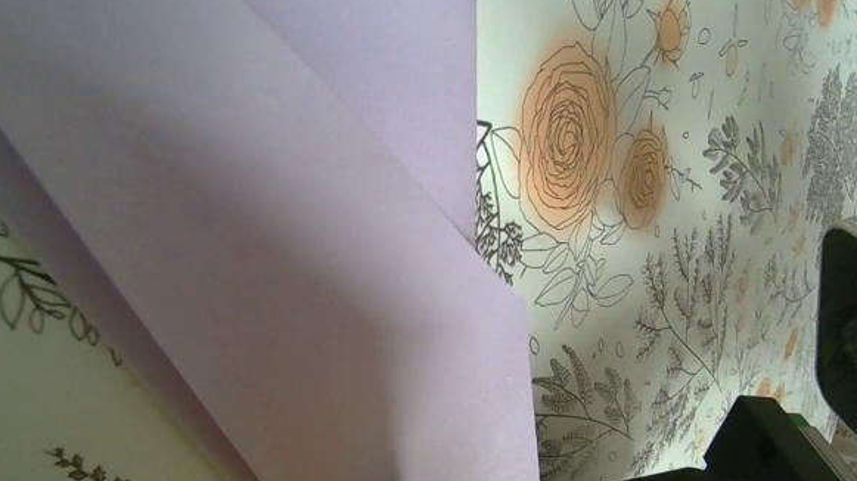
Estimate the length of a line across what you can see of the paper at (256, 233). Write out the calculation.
Actual size ~ 4.2 cm
Edge pixels: (141, 321), (379, 141)
Apparent size = sqrt((379 - 141)**2 + (321 - 141)**2) = 298 px
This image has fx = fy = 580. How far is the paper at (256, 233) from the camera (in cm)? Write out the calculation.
Distance from the camera = focal length * actual size / apparent size = 580 * 4.2 / 298 = 8.2 cm
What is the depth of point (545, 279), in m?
0.132
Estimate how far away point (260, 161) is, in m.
0.075
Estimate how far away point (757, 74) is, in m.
0.201
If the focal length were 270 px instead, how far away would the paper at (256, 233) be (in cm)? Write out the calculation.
Distance from the camera = focal length * actual size / apparent size = 270 * 4.2 / 298 = 3.8 cm
